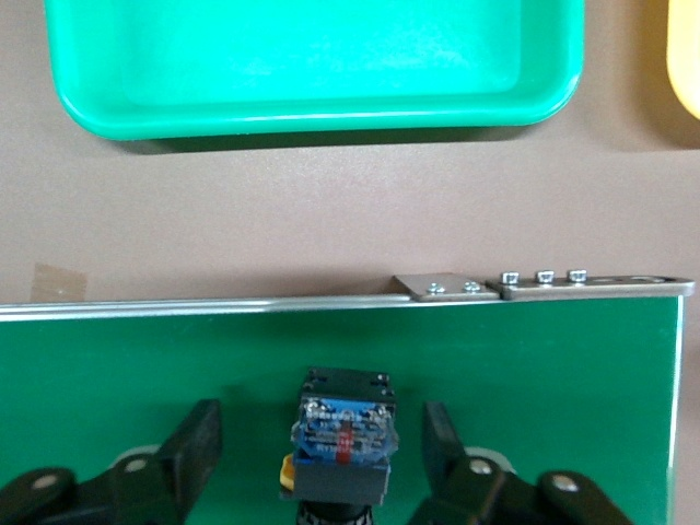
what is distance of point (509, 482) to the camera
10.6 cm.
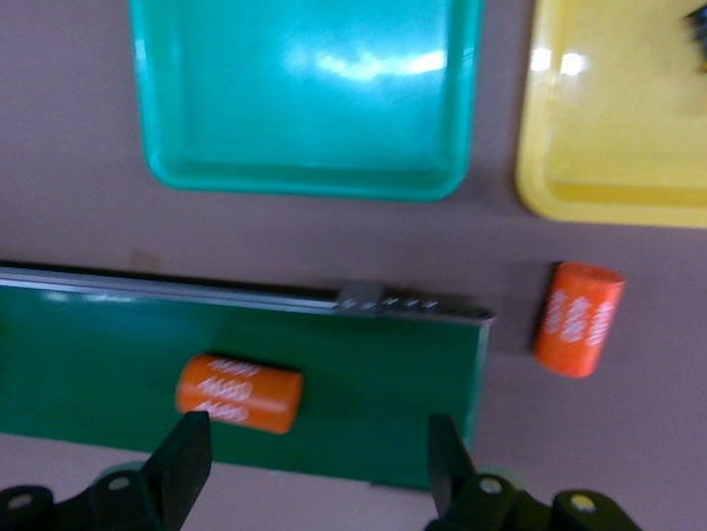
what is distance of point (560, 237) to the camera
37.0 cm.
